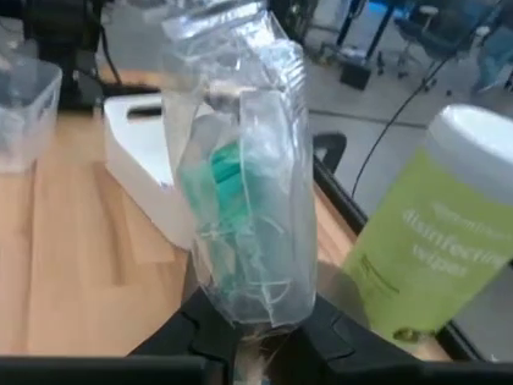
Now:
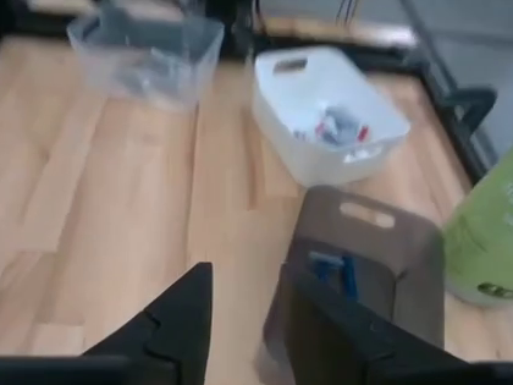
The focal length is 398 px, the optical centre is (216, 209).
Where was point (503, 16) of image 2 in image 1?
[314, 92]
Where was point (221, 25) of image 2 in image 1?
[58, 68]
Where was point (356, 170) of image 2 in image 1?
hidden
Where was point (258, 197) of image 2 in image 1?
[125, 267]
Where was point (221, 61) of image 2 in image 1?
[63, 110]
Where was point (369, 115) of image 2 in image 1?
hidden
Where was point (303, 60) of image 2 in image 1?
[159, 106]
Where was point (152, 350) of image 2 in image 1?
on the gripper
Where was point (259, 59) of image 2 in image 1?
[108, 104]
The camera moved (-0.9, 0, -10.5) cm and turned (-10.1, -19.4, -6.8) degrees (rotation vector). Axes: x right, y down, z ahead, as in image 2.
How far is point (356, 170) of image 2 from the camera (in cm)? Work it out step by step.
Same point in image 1: hidden, so can't triangulate
Depth ≈ 50.5 cm
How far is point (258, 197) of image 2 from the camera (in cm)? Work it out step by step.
Same point in image 1: (125, 267)
Lens distortion: small
With the camera's turn undone = (125, 267) rotated by (10.1, 19.4, 6.8) degrees = (260, 193)
Disparity in y = 193 - 197 = -4 px, too small to triangulate
Depth ≈ 49.3 cm
